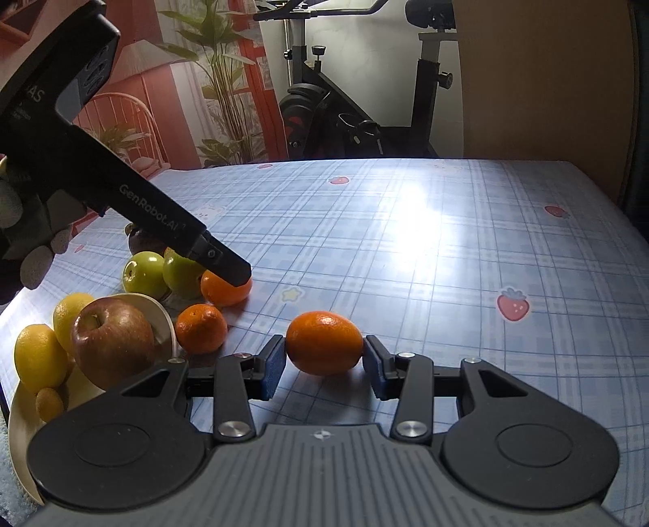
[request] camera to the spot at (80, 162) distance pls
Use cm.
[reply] 9.1 centimetres
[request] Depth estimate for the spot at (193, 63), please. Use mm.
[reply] 820 millimetres
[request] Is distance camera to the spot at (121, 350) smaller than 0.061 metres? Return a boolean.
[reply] False
